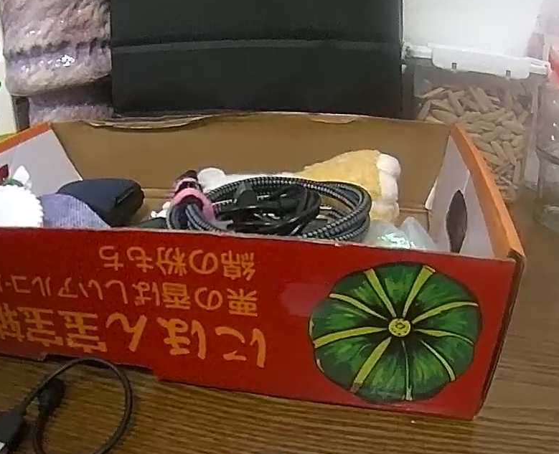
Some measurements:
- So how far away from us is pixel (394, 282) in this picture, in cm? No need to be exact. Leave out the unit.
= 17
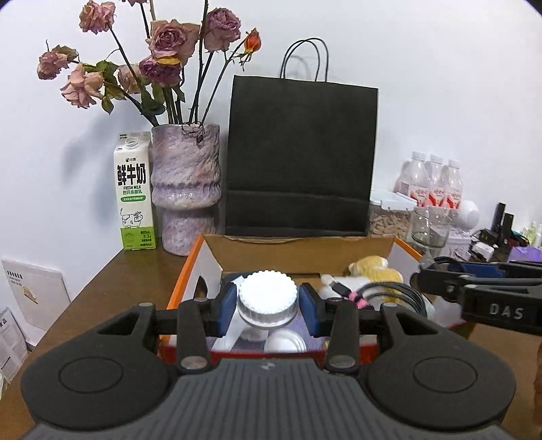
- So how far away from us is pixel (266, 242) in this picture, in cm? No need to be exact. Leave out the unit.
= 38
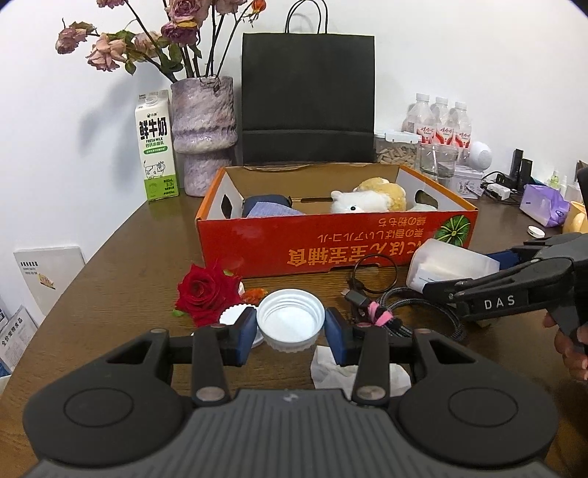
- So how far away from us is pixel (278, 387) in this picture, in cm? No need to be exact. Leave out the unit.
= 18
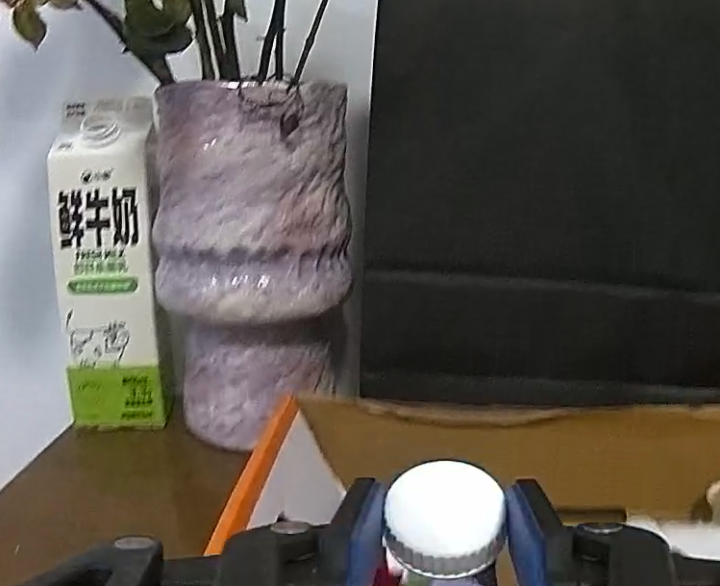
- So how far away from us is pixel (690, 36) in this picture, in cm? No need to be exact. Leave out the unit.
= 37
